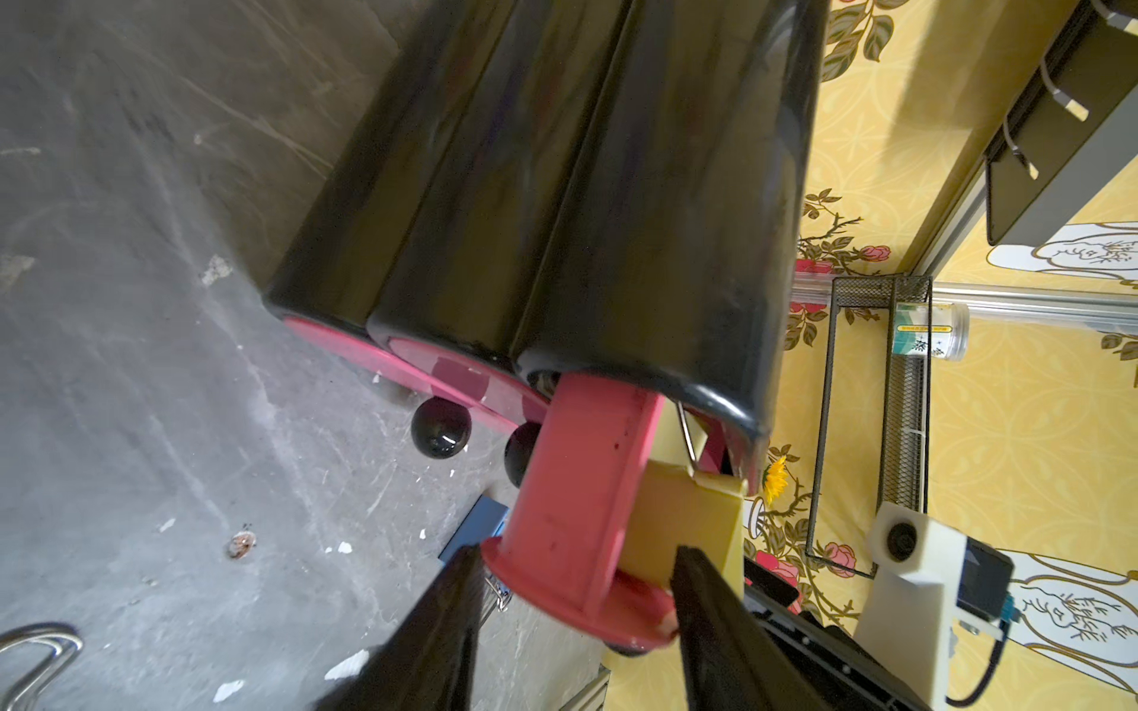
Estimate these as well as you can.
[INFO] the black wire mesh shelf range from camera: 59.5 centimeters
